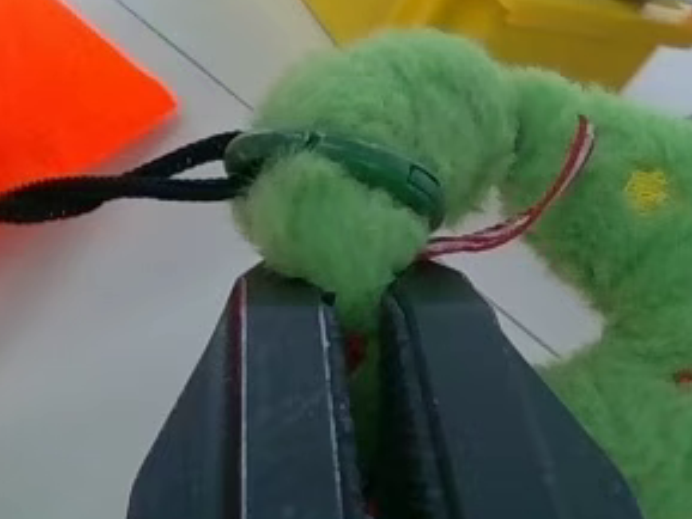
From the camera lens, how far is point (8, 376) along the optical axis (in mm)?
202

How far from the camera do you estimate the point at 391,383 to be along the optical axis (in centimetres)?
7.8

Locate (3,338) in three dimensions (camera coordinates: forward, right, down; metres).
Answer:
(0.209, -0.078, 0.018)

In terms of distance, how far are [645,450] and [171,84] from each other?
0.251 metres

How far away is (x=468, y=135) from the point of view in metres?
0.102

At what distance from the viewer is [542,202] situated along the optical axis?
11.0cm

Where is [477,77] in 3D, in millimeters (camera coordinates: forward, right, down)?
(104, 14, -20)

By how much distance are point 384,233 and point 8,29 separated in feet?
0.722

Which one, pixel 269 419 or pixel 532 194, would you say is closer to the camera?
pixel 269 419

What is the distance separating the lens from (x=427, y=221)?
9.3 cm

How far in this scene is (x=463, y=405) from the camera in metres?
0.071

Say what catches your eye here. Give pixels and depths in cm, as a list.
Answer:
- green tag (575, 254): 11.4 cm

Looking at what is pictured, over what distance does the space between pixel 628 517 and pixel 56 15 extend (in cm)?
26.8

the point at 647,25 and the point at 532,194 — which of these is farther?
the point at 647,25

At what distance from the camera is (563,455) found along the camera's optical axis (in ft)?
0.226

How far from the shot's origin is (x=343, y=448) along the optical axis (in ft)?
0.220

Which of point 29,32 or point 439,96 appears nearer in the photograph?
point 439,96
